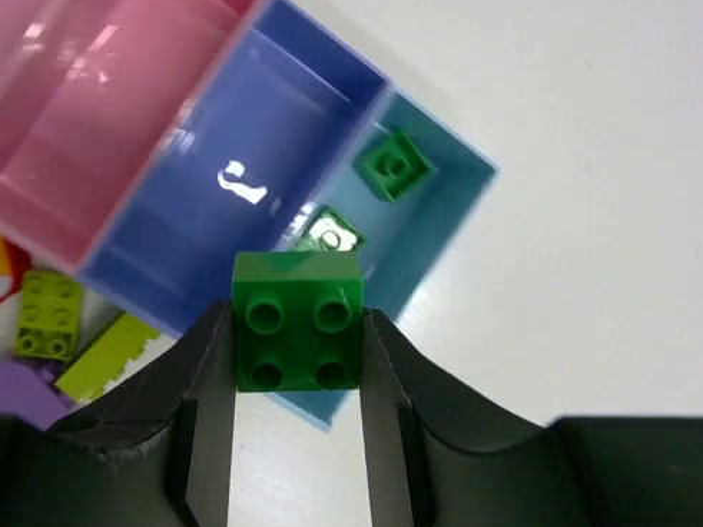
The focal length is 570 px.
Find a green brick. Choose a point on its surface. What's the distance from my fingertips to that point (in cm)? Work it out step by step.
Where the fingertips would meet: at (297, 313), depth ≈ 14.9 cm
Green brick: at (295, 300), depth ≈ 13.4 cm
Forward = object depth - fingertip depth = 13.4 - 14.9 = -1.5 cm
Right of the fingertips ≈ 0.0 cm
Down from the fingertips ≈ -0.5 cm
Distance = √(forward² + right² + down²) = √((-1.5)² + 0.0² + (-0.5)²) = 1.6 cm
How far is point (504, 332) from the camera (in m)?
0.391
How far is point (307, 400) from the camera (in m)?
0.303
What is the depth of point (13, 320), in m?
0.327
